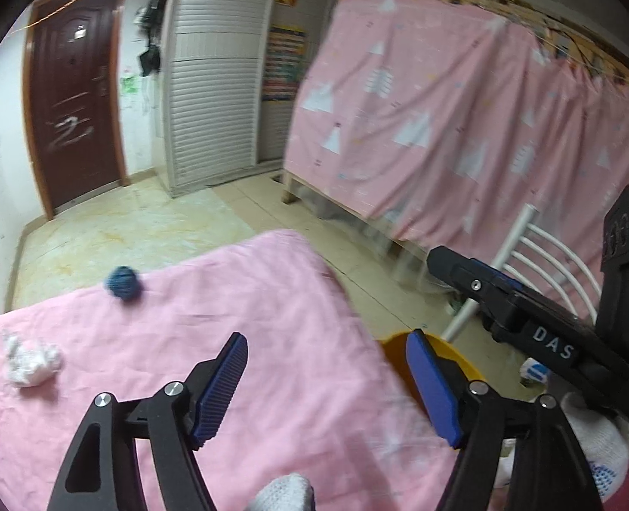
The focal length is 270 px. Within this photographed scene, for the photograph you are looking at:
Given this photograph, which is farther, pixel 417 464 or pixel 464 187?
pixel 464 187

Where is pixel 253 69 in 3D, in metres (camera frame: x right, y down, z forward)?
(-0.469, -1.389, 1.584)

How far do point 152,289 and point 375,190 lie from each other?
1.234m

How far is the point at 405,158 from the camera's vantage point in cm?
116.3

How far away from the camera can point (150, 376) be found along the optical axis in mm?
171

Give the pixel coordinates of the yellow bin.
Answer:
[449,351]

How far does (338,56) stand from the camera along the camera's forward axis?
1210 millimetres

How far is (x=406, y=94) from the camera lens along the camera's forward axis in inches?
42.09

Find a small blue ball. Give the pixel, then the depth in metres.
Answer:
[124, 281], 0.214 metres

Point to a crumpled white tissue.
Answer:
(31, 360)

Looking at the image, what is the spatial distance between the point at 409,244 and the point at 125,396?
1.249 metres

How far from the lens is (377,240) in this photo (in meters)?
1.379

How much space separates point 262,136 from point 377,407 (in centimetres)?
227.1

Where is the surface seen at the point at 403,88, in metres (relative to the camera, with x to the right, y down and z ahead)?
(0.428, -0.833, 1.069)

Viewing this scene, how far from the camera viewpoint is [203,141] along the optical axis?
67.23 inches

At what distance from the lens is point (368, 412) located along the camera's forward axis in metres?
0.169

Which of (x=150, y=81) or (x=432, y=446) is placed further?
(x=150, y=81)

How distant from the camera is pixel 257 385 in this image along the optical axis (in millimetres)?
185

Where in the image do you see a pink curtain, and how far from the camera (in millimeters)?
(452, 126), 974 millimeters

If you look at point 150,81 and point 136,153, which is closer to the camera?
point 150,81

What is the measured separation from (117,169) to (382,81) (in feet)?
7.266

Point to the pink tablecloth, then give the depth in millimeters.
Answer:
(246,311), 236 millimeters
